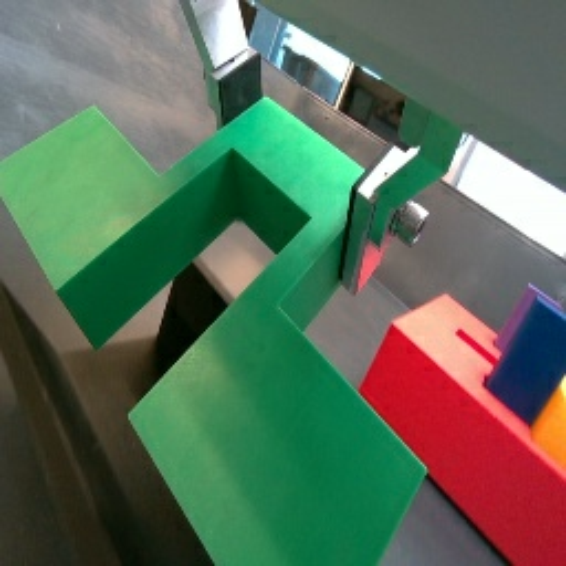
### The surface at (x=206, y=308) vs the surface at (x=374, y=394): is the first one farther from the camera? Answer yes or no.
no

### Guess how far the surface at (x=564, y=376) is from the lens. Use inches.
8.4 in

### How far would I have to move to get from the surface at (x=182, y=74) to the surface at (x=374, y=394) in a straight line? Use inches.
12.8 in

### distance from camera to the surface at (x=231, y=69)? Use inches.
5.5 in

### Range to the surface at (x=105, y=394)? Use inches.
5.7 in

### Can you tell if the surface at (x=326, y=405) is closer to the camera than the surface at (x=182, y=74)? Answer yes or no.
yes

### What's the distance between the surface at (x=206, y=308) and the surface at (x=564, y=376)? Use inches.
8.7 in

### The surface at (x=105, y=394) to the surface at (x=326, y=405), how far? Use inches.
4.0 in

